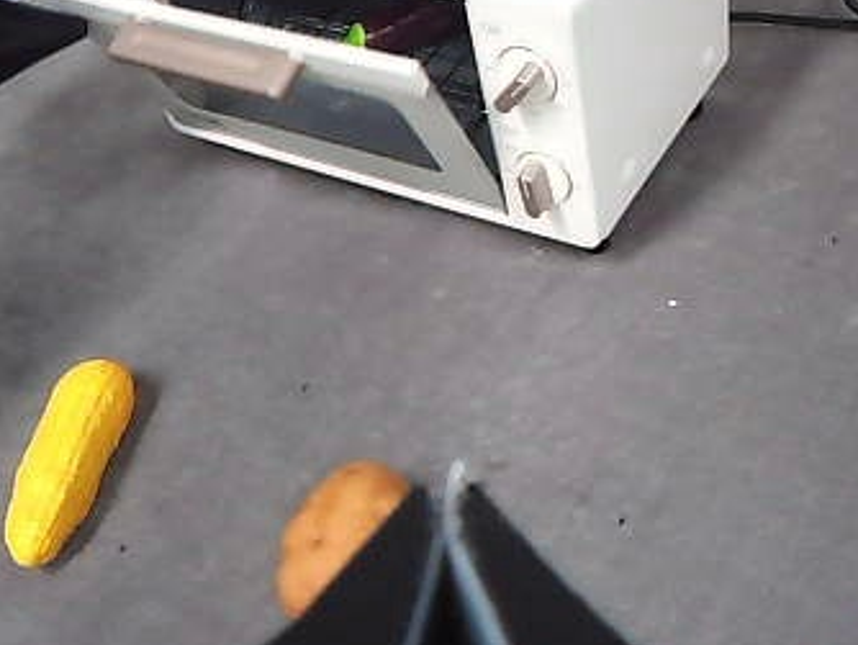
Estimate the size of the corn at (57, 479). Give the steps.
Physical size ≈ 13.0 cm
Edges: (20, 564), (110, 360)
Size in the image = √((110 - 20)² + (564 - 360)²) = 223 px
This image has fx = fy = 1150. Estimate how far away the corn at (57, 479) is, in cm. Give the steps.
Depth = focal length · physical size / size in the image = 1150 · 13.0 / 223 = 67.0 cm
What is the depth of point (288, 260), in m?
0.79
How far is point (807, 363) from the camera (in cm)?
65.6
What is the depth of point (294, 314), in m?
0.75
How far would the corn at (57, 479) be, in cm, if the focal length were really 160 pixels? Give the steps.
Depth = focal length · physical size / size in the image = 160 · 13.0 / 223 = 9.3 cm
